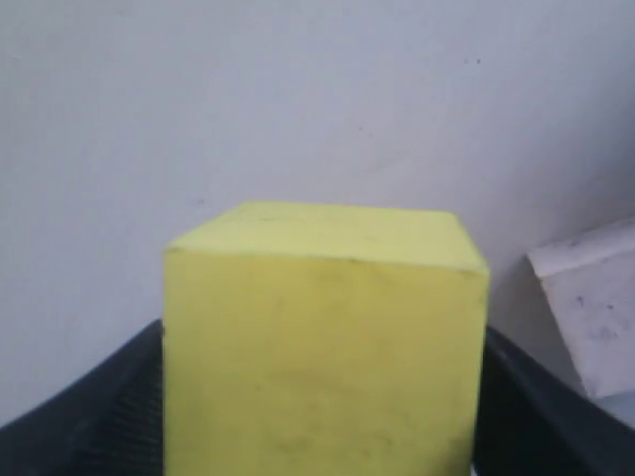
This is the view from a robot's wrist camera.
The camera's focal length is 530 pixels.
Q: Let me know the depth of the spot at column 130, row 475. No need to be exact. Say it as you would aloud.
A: Nine centimetres.
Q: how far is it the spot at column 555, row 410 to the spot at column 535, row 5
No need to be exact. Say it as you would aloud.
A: Fourteen centimetres.
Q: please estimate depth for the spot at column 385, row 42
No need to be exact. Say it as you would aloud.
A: Eighteen centimetres.
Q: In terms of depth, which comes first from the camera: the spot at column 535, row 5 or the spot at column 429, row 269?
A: The spot at column 429, row 269.
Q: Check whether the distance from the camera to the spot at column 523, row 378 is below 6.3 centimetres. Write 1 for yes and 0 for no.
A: 0
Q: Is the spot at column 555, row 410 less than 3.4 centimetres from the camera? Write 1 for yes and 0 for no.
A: 0
